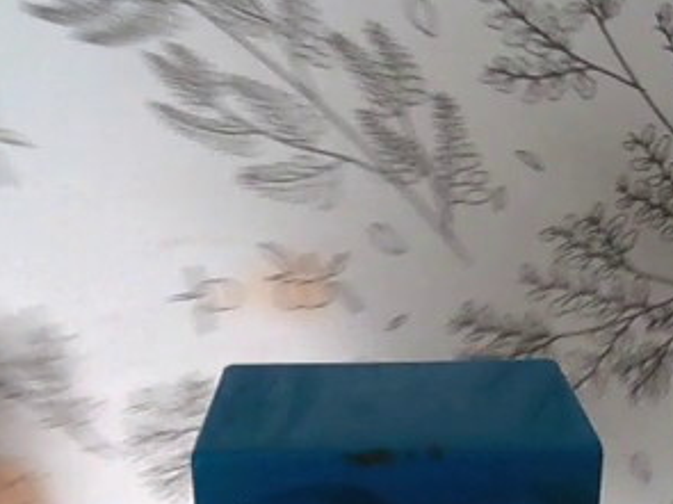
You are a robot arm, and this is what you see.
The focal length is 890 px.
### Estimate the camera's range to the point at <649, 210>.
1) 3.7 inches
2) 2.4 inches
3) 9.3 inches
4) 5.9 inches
4

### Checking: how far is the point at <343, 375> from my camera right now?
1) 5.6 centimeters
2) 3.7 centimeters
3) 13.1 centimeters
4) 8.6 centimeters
4

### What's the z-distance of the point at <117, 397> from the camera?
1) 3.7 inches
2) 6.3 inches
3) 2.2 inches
2

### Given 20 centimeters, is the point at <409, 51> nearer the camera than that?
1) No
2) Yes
2

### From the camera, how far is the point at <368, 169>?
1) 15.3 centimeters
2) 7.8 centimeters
1

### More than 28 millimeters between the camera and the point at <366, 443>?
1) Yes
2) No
1

